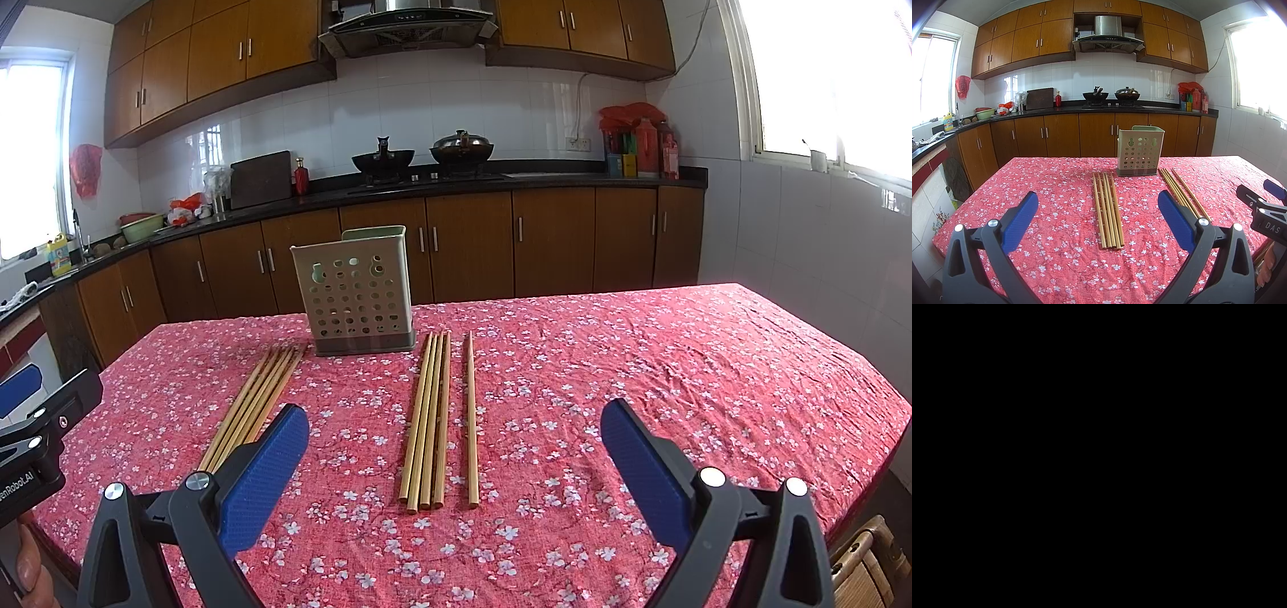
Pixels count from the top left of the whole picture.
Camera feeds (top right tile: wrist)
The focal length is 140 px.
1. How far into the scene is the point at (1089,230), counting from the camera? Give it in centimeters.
23.8
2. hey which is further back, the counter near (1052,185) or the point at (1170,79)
point at (1170,79)
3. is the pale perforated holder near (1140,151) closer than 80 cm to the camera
yes
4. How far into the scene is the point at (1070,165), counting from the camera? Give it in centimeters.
49.6
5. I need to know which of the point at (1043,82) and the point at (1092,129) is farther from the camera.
point at (1043,82)
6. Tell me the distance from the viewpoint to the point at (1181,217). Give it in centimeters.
7.1
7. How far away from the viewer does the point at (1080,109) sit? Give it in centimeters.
142.8
